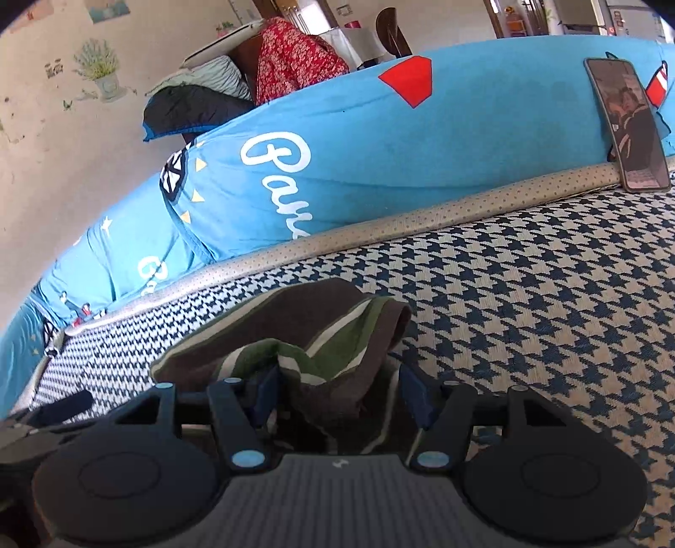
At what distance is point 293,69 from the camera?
1017 mm

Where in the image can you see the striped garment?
(295,337)

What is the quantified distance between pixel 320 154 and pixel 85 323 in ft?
2.172

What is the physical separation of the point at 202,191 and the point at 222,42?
1.108 metres

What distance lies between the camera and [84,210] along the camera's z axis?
1069mm

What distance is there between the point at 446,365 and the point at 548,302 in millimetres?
93

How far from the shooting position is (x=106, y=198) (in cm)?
117.1

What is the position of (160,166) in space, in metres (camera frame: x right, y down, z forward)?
(-0.989, -0.700, 1.436)

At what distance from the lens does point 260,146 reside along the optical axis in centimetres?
33.9

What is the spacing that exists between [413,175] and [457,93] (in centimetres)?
10.7

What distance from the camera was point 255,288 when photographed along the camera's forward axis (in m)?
0.364

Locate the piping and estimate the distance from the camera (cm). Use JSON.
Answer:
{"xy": [422, 219], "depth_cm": 31.6}

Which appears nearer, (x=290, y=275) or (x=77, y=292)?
(x=290, y=275)

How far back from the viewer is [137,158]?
4.285 feet

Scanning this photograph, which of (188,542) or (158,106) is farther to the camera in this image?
(158,106)

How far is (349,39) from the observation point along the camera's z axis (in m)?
1.278

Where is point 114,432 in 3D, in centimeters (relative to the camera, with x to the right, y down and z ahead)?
(-5.3, 3.3, 5.4)

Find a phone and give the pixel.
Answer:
(628, 126)

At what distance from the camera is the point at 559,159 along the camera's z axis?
0.265 metres

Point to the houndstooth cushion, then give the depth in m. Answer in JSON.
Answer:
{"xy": [527, 295], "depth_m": 0.210}

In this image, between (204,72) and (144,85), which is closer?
(204,72)
